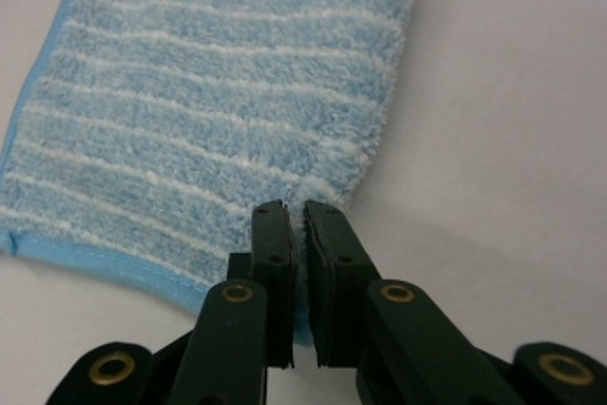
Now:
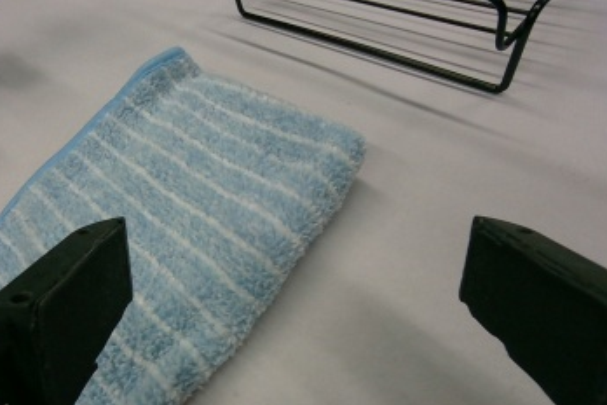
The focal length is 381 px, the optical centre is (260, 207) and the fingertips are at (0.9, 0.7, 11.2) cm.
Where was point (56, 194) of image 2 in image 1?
[64, 102]
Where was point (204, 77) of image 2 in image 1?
out of view
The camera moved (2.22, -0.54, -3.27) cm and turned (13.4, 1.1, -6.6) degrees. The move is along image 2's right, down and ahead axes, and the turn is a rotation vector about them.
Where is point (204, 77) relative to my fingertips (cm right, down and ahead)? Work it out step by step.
In image 1: out of view, so can't triangulate
Depth: about 21.2 cm
Right of the camera = (x - centre x) * depth / focal length = (204 - 260) * 21.2 / 381 = -3.1 cm
Down from the camera = (y - centre y) * depth / focal length = (77 - 207) * 21.2 / 381 = -7.2 cm
Offset = (right, down, depth) - fingertips = (-3.1, -7.2, 21.2) - (0.9, 0.7, 11.2) = (-4.0, -7.9, 10.0) cm
Between the fingers? no
